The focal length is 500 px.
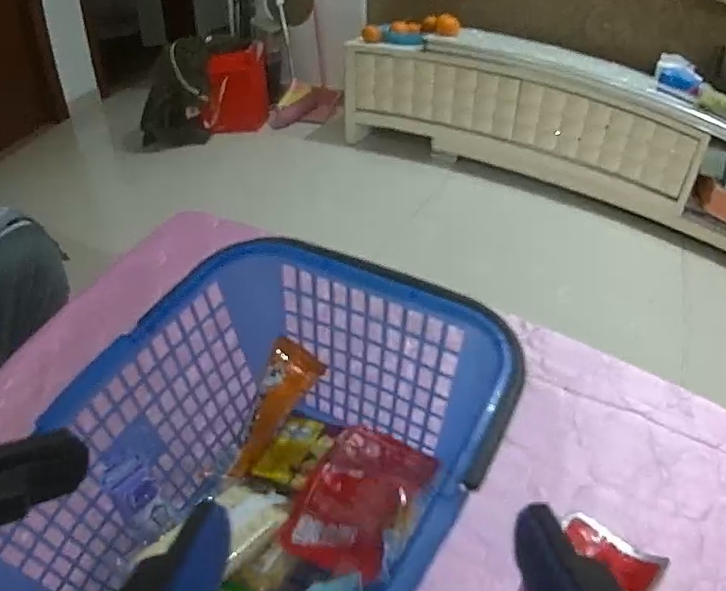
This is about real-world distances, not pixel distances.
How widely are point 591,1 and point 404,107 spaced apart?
0.74 metres

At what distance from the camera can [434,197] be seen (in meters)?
1.38

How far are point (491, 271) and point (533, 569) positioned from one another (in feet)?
3.56

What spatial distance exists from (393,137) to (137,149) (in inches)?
40.24

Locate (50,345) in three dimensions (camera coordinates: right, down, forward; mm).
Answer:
(-291, 35, 391)

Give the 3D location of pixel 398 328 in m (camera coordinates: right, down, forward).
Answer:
(0.018, 0.017, 0.256)

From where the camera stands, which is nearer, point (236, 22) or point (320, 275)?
point (320, 275)

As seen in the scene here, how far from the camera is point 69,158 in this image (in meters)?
1.85

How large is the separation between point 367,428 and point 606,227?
125.0cm

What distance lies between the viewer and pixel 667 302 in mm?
1057

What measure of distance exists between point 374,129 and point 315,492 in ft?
5.43

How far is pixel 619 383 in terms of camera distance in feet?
1.13

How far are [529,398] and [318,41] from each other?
1.88 m

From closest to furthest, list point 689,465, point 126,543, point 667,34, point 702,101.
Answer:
point 126,543, point 689,465, point 702,101, point 667,34

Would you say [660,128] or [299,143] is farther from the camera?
[299,143]

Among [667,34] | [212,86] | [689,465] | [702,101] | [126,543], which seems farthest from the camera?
[212,86]

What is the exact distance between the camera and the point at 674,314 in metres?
1.02

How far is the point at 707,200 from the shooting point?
1.16m

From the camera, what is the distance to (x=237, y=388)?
301 millimetres

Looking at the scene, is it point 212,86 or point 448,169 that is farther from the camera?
point 212,86

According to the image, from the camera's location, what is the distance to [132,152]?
1.79m

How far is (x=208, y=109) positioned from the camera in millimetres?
1706

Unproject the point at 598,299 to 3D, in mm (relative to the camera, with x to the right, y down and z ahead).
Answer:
(547, -5, 1057)
